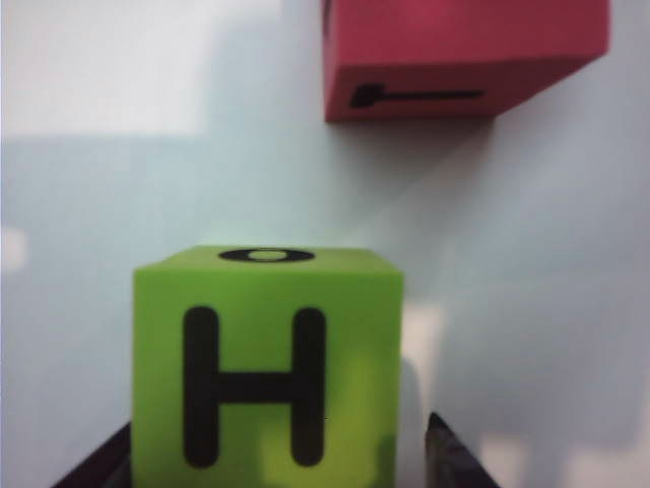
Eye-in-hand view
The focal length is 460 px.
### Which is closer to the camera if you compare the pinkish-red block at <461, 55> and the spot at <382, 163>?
Closer: the pinkish-red block at <461, 55>

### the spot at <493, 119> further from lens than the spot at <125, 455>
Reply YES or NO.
YES

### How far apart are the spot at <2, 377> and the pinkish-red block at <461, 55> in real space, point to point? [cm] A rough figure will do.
Close to 15 cm.

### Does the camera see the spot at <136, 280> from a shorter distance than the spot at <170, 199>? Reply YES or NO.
YES

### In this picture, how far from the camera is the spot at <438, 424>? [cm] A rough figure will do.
I'd say 9 cm.

